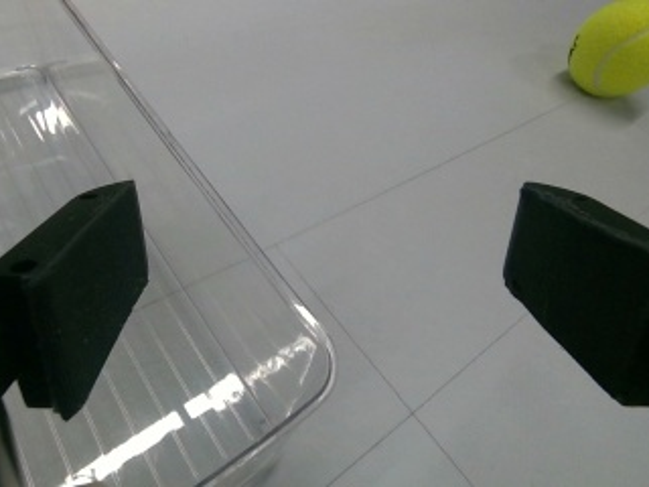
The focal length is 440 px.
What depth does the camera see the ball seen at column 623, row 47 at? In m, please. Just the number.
0.317
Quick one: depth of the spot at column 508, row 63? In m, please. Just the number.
0.367
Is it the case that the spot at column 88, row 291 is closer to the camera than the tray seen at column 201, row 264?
yes
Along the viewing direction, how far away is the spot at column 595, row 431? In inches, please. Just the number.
7.0
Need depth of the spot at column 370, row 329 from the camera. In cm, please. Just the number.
18.3
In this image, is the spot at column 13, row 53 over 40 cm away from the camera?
no
